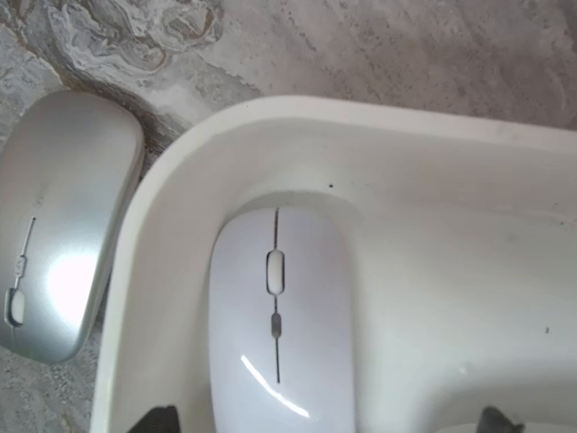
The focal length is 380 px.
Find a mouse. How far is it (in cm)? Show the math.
Pixel: (278, 265)
Edges: (208, 351), (352, 346)
Span in the image = √((352 - 208)² + (351 - 346)²) = 144 px
Physical span ≈ 5.6 cm
Distance from the camera = focal length · physical span / span in the image = 380 · 5.6 / 144 = 14.8 cm
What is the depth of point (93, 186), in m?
0.15
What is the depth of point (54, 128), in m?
0.15
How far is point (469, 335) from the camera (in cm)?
16.1
